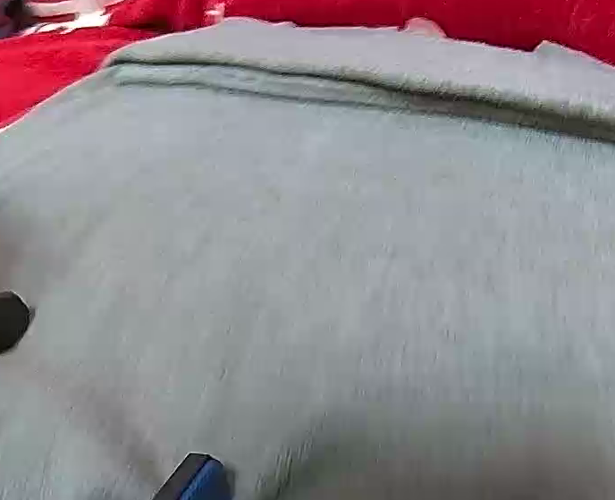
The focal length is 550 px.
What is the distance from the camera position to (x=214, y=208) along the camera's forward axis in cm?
18.8

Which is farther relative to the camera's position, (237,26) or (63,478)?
(237,26)

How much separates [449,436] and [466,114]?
0.162m

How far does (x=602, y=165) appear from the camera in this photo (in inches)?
7.42

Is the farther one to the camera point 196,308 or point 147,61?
point 147,61

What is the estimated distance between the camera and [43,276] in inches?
6.80

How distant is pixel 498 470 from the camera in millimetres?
99

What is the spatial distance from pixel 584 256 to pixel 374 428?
8.3 cm

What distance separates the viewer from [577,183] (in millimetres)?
179

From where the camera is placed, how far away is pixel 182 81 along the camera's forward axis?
0.304 meters

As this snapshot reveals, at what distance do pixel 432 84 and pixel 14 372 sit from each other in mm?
193

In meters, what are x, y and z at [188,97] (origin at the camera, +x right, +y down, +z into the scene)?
(-0.067, -0.081, 0.284)

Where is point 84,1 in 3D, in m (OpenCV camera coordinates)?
(-0.323, -0.336, 0.656)

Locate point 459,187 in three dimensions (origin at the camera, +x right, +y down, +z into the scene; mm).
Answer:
(51, -22, 181)

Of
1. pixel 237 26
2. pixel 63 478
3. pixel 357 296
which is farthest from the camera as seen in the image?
pixel 237 26

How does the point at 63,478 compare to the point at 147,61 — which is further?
the point at 147,61

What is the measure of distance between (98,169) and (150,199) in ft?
0.155

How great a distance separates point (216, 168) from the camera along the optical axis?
211 millimetres

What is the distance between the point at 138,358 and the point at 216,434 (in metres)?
0.034

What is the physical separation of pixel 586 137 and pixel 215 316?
17.0cm

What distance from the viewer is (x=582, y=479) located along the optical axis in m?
0.093

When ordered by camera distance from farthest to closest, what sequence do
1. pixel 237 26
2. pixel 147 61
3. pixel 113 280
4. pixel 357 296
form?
pixel 237 26
pixel 147 61
pixel 113 280
pixel 357 296

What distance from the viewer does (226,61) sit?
287 millimetres
